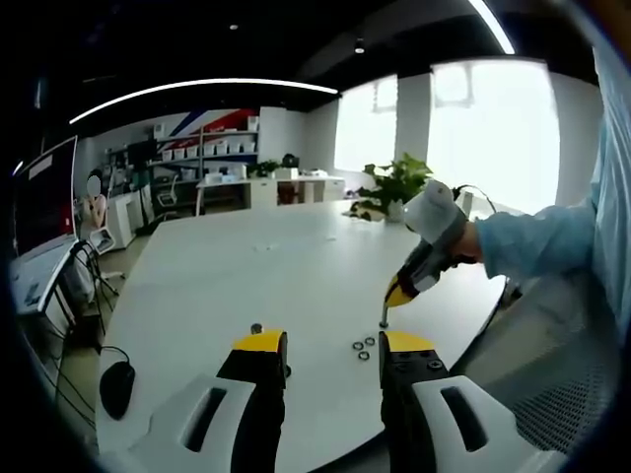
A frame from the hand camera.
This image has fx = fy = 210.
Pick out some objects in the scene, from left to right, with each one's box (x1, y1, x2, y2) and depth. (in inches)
white desk: [96, 201, 505, 473], 20.9 in
white desk: [195, 176, 344, 216], 114.4 in
white storage bin: [203, 143, 216, 156], 164.1 in
white storage bin: [229, 142, 241, 154], 179.2 in
green potted plant: [246, 160, 280, 177], 129.2 in
white storage bin: [247, 116, 259, 132], 178.4 in
green potted plant: [349, 153, 432, 222], 37.3 in

